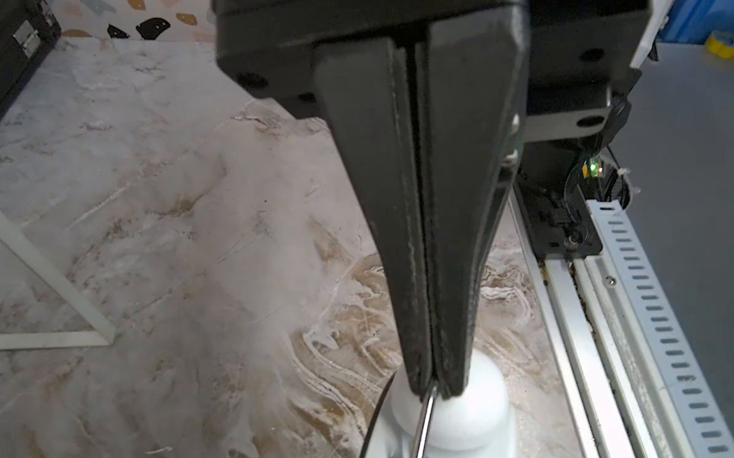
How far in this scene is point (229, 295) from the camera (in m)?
0.365

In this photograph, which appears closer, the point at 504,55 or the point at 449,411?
the point at 504,55

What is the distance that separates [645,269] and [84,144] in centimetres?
58.2

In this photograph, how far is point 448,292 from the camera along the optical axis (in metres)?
0.096

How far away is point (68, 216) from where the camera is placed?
41.6 centimetres

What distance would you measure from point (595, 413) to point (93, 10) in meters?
0.755

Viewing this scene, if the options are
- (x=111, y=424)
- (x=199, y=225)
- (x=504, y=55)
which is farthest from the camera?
(x=199, y=225)

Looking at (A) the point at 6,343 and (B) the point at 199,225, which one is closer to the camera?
(A) the point at 6,343

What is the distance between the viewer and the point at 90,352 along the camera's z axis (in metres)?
0.335

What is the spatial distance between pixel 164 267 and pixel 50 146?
20.0 cm

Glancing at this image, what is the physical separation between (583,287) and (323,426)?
26.4cm

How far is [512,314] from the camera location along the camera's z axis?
0.357 meters

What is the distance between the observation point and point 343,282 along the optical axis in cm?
37.6

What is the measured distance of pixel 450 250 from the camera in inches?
3.68

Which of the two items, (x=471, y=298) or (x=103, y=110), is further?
(x=103, y=110)

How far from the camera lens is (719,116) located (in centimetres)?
54.4

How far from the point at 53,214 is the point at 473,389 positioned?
1.441 ft

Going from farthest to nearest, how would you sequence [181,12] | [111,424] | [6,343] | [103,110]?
[181,12] > [103,110] > [6,343] > [111,424]

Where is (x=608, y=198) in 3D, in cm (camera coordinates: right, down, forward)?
(27.1, -3.1, 44.3)

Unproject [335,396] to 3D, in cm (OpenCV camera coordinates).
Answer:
(-2.3, 12.1, 31.2)

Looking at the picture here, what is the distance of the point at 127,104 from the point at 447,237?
52.3 centimetres

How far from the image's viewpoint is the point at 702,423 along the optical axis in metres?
0.294

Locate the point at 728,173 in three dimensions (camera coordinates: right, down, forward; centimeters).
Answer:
(44.5, -6.3, 47.3)
